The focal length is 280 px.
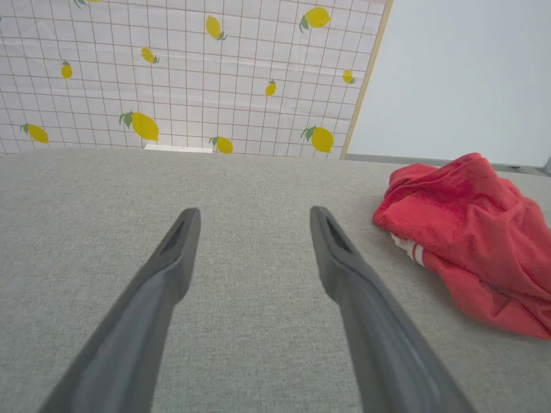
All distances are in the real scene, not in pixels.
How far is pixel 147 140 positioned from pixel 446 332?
0.905m

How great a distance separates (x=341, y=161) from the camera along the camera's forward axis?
463 millimetres

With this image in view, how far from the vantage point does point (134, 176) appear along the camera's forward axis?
1.063ft

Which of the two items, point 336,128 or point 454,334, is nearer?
point 454,334

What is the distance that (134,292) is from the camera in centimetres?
6.6

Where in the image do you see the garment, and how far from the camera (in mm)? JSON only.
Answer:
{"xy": [485, 229], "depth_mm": 225}

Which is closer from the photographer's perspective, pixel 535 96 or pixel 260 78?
pixel 260 78

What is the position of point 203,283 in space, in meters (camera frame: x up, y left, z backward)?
(-0.060, 0.056, -0.215)

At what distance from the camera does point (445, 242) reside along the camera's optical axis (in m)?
0.236

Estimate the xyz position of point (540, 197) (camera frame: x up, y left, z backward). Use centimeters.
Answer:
(1.4, -41.1, -46.2)

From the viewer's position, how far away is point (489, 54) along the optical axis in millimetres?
1096

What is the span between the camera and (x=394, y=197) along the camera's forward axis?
29.7 cm

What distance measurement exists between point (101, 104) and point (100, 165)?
1.931ft

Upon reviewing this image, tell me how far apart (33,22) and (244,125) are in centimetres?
63.7

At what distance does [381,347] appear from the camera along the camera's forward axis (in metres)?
0.063

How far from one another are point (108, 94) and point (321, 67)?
64.3 centimetres

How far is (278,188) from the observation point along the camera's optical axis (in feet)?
1.142

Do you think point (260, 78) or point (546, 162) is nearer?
point (260, 78)
